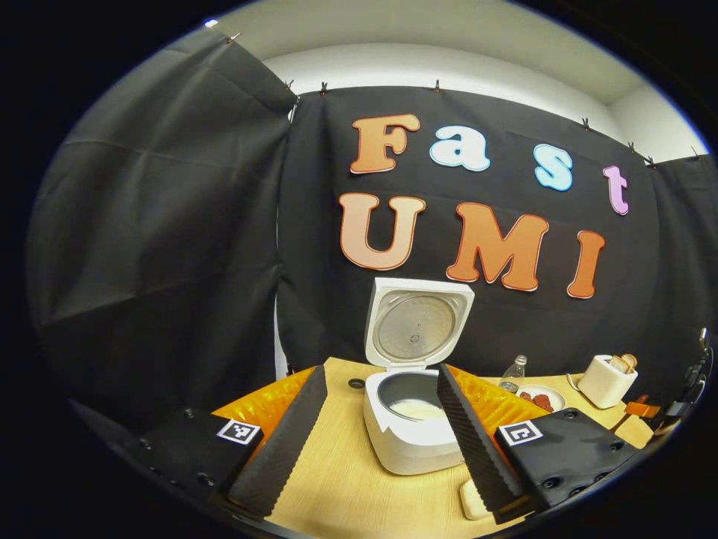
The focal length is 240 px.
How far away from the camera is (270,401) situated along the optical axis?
98 mm

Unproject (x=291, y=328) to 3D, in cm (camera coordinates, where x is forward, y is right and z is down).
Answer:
(100.5, -30.4, 29.2)

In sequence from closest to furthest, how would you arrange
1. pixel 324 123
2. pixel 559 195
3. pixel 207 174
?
pixel 207 174 → pixel 559 195 → pixel 324 123

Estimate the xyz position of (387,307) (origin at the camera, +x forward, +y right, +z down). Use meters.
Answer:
(0.470, 0.057, 0.086)

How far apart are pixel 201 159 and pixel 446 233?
0.85 metres

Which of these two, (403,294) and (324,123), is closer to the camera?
(403,294)

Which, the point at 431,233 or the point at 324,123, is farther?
the point at 324,123

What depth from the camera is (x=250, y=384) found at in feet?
2.73

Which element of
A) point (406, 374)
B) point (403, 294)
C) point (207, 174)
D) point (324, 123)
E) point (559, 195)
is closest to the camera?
point (403, 294)

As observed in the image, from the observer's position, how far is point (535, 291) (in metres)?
0.70

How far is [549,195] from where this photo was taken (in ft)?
2.11

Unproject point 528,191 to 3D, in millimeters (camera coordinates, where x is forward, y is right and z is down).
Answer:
(669, 607, -331)

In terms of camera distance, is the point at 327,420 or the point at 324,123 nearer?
the point at 327,420

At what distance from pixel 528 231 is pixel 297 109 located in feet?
3.88

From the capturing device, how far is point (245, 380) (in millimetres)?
801

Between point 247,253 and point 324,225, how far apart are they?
32.4 cm

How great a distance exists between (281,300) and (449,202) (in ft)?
2.64

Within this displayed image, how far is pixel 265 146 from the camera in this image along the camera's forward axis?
30.95 inches

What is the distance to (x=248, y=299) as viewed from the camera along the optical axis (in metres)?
0.84

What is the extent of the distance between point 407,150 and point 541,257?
2.199 feet

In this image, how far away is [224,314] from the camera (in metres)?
0.72

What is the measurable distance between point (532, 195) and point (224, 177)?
106.9cm

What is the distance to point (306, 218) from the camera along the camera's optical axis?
93.5 centimetres
